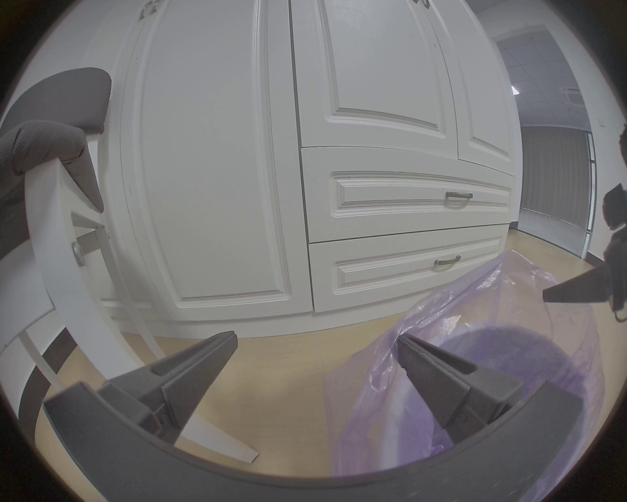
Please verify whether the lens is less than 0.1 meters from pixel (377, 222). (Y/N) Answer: N.
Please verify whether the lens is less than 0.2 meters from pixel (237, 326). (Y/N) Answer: N.
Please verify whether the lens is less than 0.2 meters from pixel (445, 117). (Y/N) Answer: N.
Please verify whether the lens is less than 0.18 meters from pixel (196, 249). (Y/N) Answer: N.
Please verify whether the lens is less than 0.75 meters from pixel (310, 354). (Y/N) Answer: Y.
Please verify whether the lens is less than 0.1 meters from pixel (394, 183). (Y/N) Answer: N.
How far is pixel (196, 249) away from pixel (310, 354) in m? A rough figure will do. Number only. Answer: 0.35
